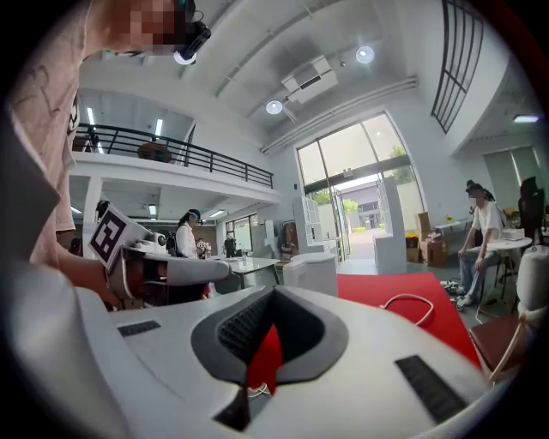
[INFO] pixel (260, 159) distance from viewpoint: 171.3 inches.
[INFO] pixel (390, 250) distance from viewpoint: 71.4 inches.
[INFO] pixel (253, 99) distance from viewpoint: 127.2 inches.
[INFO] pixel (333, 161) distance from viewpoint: 143.9 inches.
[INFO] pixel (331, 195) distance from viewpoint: 144.8 inches.
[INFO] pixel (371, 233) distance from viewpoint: 121.5 inches.
